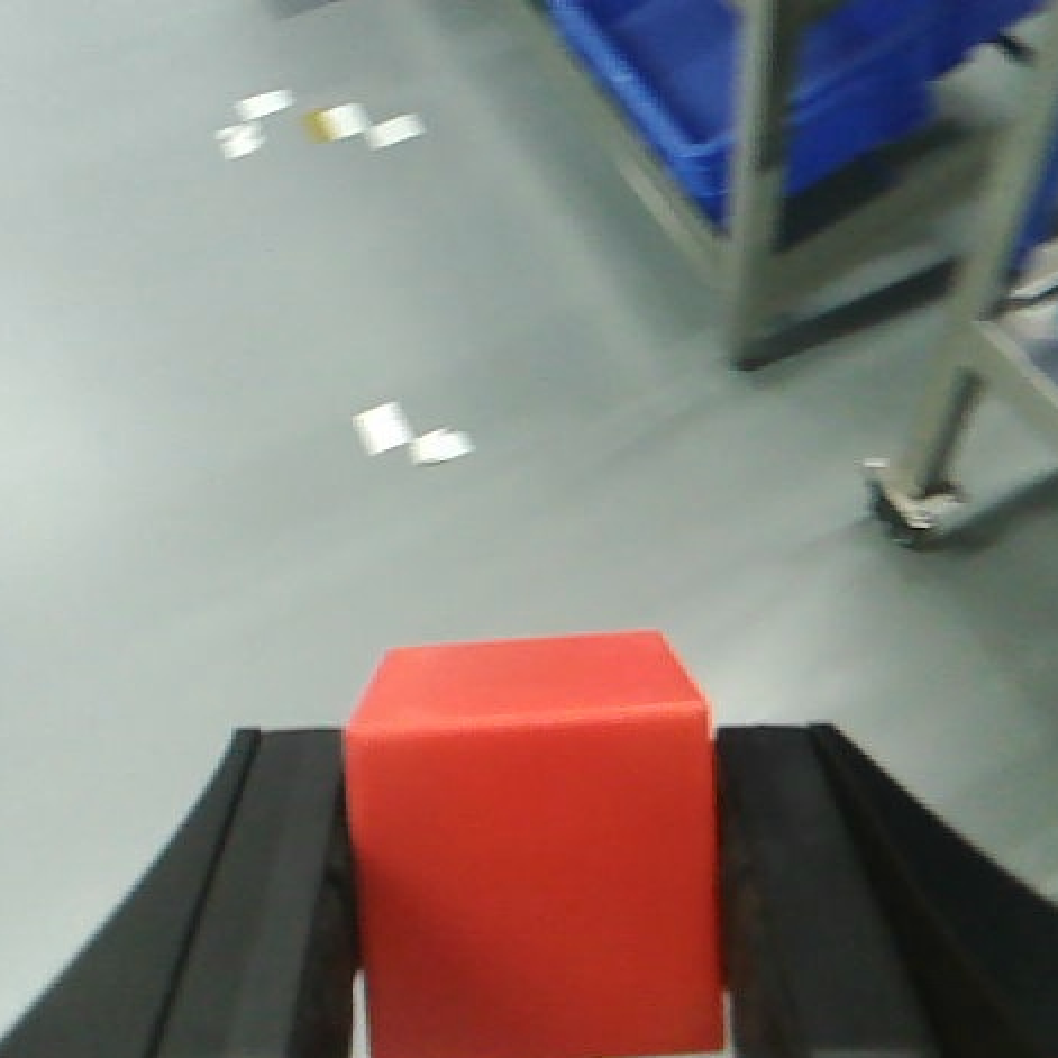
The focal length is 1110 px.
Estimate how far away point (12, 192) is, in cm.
163.5
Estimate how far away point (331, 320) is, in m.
1.41
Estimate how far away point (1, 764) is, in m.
1.12
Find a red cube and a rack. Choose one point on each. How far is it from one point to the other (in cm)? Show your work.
Red cube: at (533, 776), depth ≈ 10.9 cm
Rack: at (782, 248), depth ≈ 158.8 cm
Gap in the image plane ≈ 53.2 cm
Depth gap = 158.8 − 10.9 = 147.9 cm
Straight-line distance = √(gap in the image plane² + depth gap²) = √(53.2² + 147.9²) = 157.2 cm
